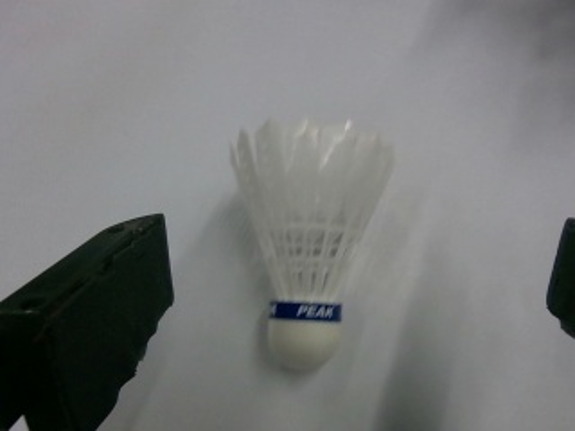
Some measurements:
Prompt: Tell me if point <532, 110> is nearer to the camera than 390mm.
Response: yes

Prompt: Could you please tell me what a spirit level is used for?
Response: A spirit level is used to check whether a surface is perfectly horizontal or vertical.

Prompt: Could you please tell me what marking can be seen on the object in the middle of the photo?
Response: It has a blue band with the word "PEAK" in white letters.

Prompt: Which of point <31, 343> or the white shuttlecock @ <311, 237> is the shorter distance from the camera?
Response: point <31, 343>

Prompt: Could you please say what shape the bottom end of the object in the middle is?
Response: The bottom end is rounded, like a small dome.

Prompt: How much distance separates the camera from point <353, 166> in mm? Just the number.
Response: 128

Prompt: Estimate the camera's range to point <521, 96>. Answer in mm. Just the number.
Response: 191

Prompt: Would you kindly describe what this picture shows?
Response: A white shuttlecock with a blue band lies on a pale surface, with dark gripper jaws visible at the left and right edges.

